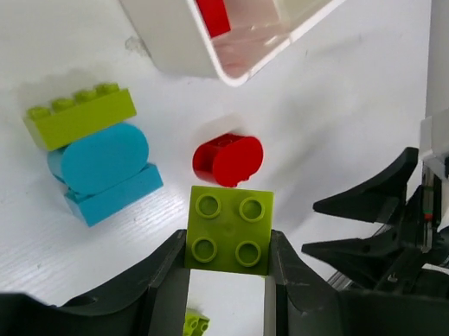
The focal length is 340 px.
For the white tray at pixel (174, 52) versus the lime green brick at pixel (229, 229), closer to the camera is the lime green brick.
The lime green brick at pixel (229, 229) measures 3.1 centimeters across.
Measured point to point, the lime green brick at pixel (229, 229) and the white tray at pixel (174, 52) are 15.7 centimeters apart.
